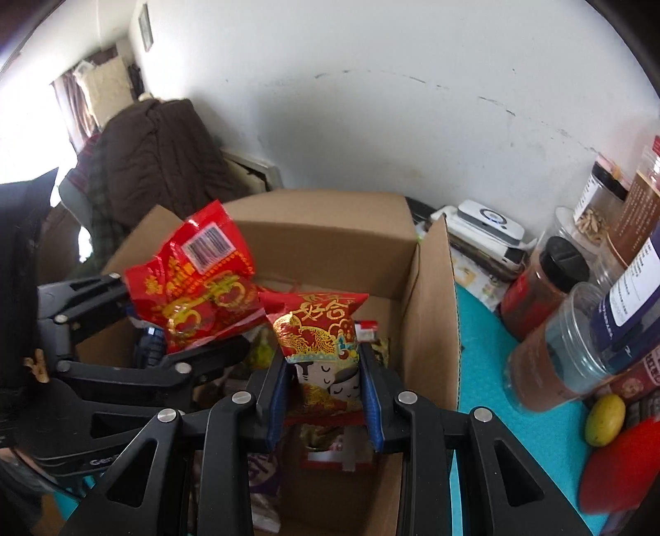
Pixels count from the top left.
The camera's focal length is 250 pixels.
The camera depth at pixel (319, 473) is 15.6 cm.
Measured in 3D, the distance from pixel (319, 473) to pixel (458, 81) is 43.9 cm.
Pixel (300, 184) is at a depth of 63.5 cm.
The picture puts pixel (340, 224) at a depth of 20.8 cm.
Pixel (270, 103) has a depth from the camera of 50.3 cm.
